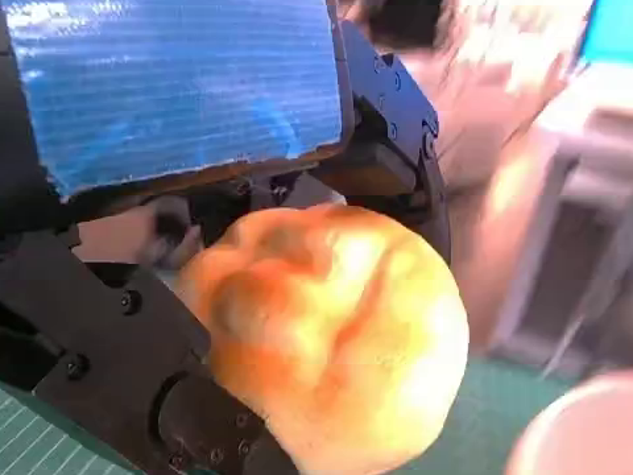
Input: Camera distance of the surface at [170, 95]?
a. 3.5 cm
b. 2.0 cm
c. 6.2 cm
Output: c
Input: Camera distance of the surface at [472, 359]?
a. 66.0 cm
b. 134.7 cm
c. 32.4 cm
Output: c
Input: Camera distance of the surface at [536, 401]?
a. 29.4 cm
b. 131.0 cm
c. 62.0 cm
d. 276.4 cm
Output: a
